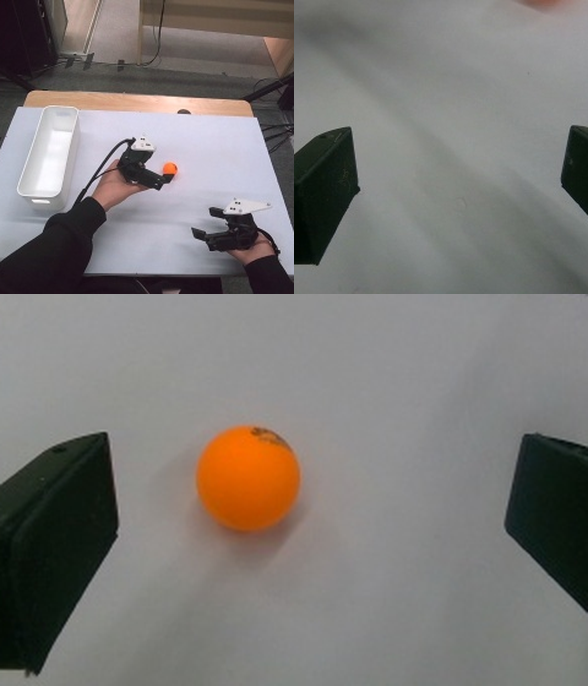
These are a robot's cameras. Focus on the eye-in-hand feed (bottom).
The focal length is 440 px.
Question: To pick up the orange ball @ (248, 478), how wide is it across in centimeters?
Answer: 3.9

Question: If I'm looking through this camera, how far away is the orange ball @ (248, 478) in centimeters?
Answer: 15.5

